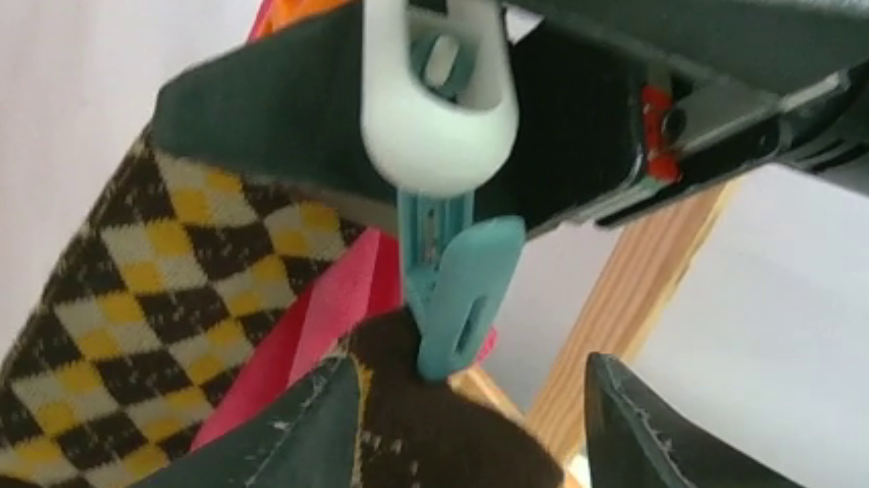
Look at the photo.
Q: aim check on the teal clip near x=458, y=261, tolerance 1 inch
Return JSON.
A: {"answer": true}
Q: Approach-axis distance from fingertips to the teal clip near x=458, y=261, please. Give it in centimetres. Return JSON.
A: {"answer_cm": 1.8}
